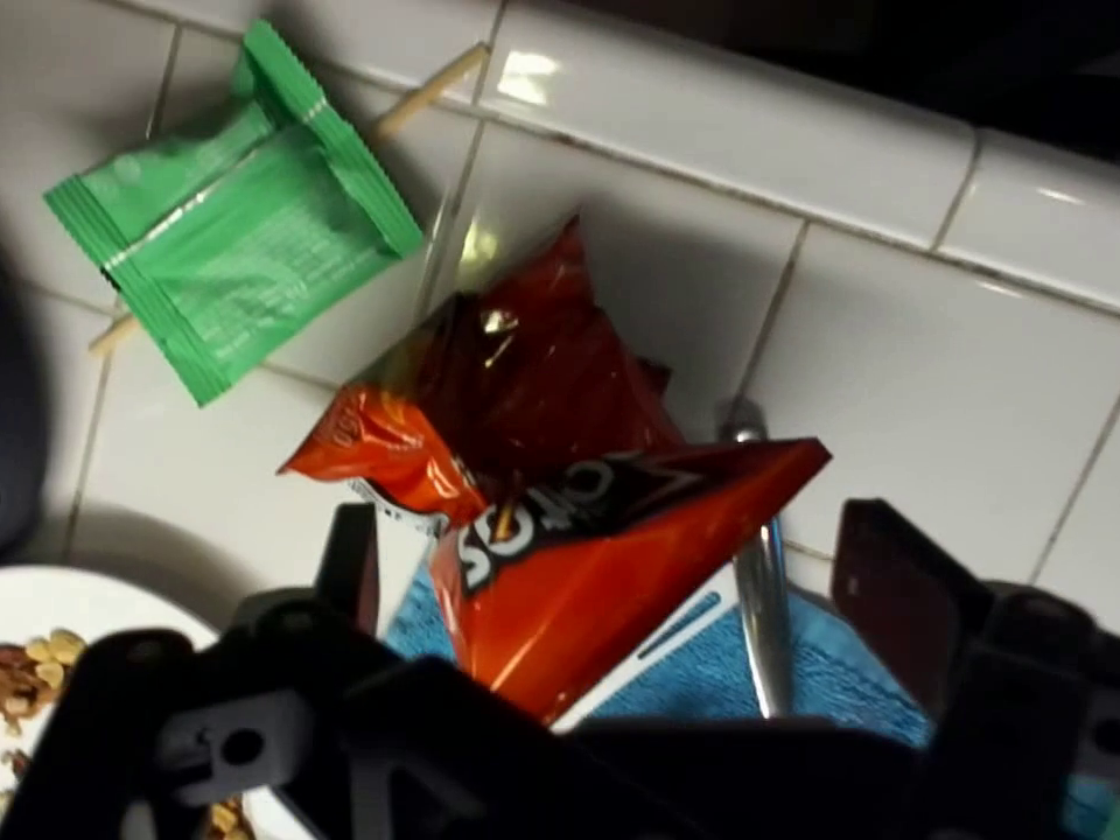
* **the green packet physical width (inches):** 3.9
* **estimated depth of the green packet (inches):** 11.2
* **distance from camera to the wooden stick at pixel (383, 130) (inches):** 11.4
